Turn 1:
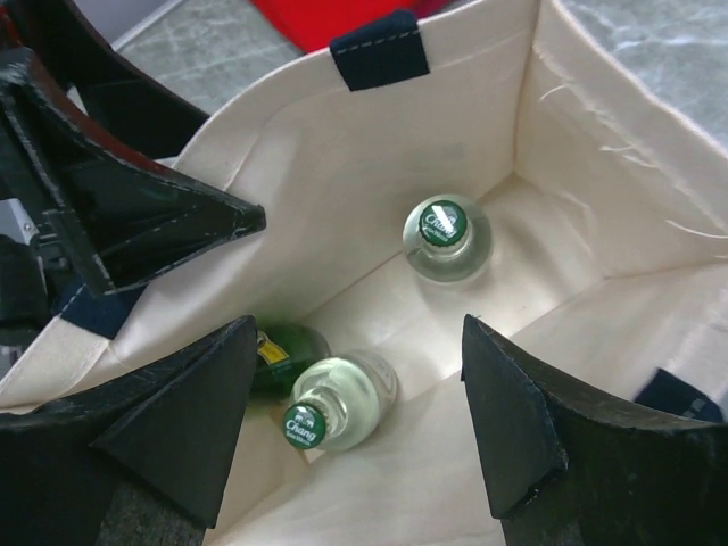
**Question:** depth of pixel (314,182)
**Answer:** roughly 10.4 inches

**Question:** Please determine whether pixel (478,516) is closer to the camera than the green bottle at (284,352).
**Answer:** yes

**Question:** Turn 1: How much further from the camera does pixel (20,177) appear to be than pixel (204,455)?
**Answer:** roughly 2.1 inches

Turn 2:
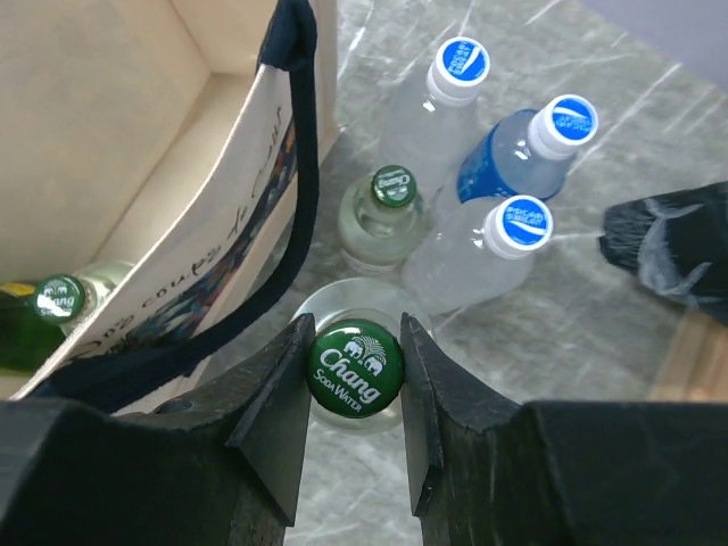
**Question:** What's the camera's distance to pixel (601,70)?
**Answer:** roughly 19.1 inches

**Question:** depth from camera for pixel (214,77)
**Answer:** roughly 16.9 inches

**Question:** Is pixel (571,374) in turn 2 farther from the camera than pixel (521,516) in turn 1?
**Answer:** yes

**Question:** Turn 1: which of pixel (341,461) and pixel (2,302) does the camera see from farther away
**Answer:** pixel (2,302)

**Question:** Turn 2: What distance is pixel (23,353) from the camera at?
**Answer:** roughly 11.1 inches

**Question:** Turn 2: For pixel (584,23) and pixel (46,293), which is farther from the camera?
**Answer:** pixel (584,23)

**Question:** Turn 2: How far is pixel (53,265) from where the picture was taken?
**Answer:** roughly 14.3 inches

